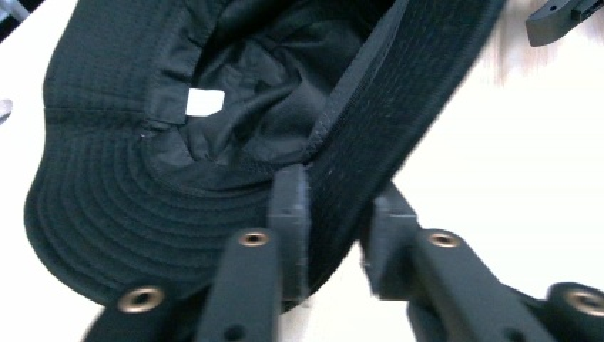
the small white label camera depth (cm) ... 24.1
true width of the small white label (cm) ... 2.8
